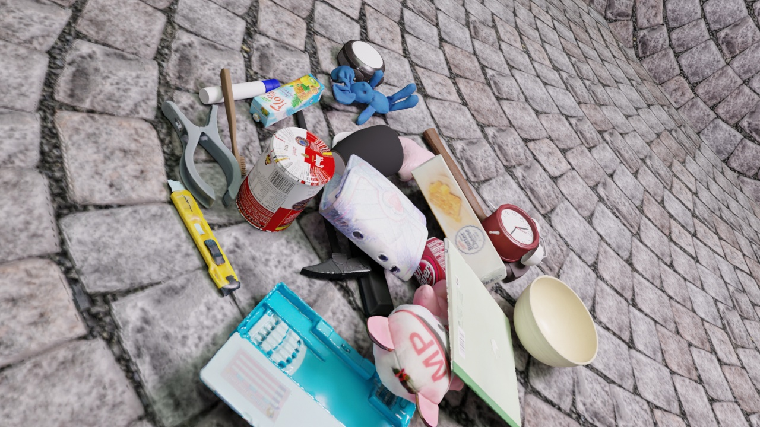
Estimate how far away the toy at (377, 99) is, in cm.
96.5
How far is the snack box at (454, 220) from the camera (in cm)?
87.0
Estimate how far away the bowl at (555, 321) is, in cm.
88.1
